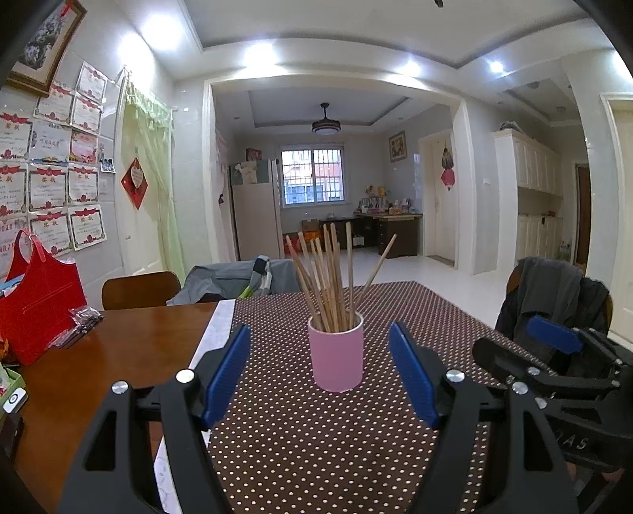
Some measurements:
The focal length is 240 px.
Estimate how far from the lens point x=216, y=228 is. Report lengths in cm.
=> 229.3 centimeters.
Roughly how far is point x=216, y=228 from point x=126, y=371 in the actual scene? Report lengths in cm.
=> 212.2 centimeters.
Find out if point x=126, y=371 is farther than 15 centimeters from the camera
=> Yes.
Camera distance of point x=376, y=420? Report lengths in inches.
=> 10.8 inches.
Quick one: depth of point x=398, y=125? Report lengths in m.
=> 4.025 meters.
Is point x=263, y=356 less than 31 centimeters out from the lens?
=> No.
